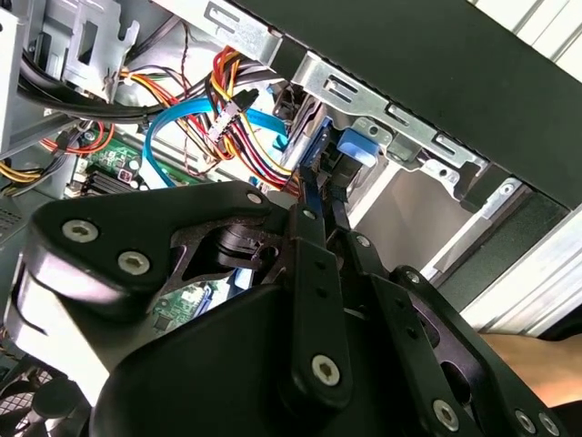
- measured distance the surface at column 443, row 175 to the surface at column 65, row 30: 29 centimeters
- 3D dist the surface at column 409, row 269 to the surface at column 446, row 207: 9 centimeters
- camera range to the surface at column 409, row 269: 13 centimeters
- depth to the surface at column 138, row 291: 7 centimeters
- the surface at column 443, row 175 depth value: 16 centimeters
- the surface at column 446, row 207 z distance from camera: 20 centimeters
